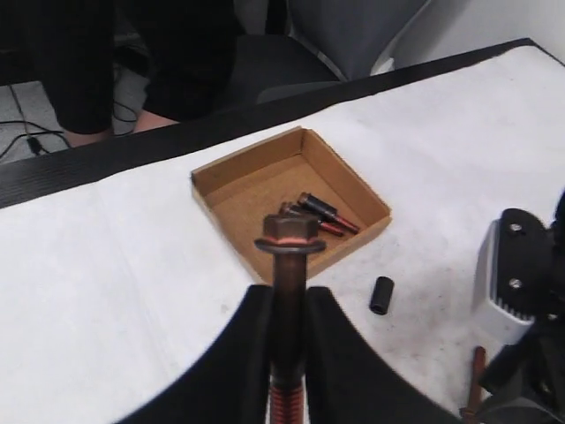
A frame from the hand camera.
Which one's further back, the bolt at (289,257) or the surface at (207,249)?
surface at (207,249)

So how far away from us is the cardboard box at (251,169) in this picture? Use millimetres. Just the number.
506

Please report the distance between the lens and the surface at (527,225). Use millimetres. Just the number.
243

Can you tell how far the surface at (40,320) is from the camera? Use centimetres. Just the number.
37.7

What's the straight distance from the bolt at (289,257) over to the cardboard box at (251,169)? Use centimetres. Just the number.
40.0

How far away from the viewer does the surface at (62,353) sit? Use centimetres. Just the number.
36.4

